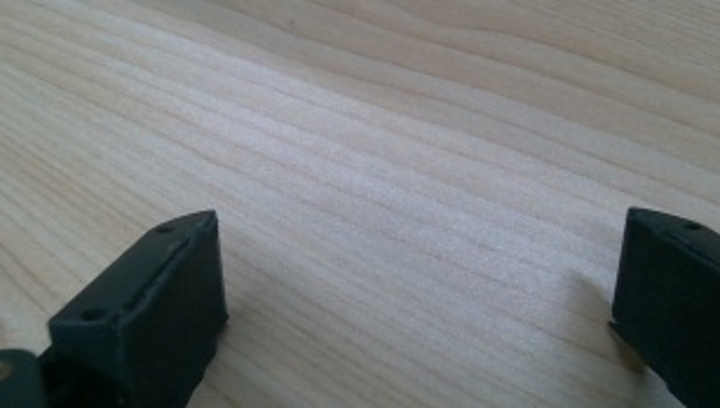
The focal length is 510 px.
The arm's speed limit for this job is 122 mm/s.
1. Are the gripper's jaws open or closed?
The gripper is open, with a wide gap between its jaws.
2. please estimate depth for the point at (x=62, y=1)
I need it in inches. Roughly is fine.
6 inches.
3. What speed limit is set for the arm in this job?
The arm's speed limit is 122 mm/s.
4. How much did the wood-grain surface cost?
Can't tell from the photo.
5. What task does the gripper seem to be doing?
No clear task is visible, as the gripper is just over a bare surface with nothing between its jaws.
6. Tell me how far into the scene the table at (x=406, y=130) sits, measured from the camera. I need it in inches. Roughly is fine.
5 inches.
